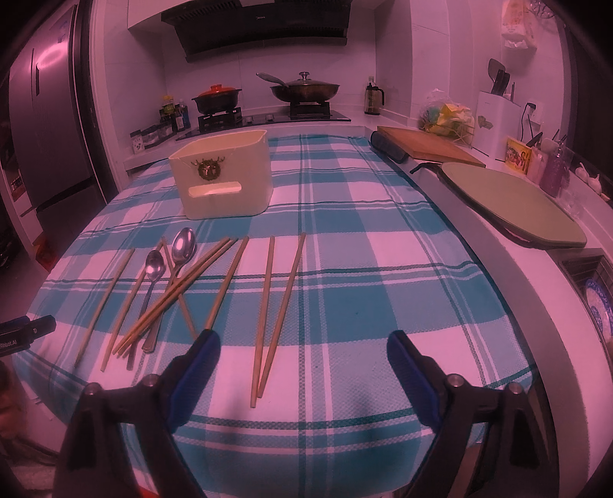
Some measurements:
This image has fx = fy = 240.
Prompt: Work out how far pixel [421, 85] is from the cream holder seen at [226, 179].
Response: About 91.5 cm, straight-line.

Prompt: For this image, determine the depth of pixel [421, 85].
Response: Depth: 66.2 cm.

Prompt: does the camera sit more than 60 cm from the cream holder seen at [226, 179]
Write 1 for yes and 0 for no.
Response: 0

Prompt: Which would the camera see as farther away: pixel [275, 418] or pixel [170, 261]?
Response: Pixel [170, 261] is further away.

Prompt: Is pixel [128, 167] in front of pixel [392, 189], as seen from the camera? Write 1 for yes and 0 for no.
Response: 0

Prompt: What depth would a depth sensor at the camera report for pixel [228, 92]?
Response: Looks like 82.6 cm.

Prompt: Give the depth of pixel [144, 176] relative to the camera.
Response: Around 66.9 cm.

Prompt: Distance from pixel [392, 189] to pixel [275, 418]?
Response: That's roughly 45.4 cm.

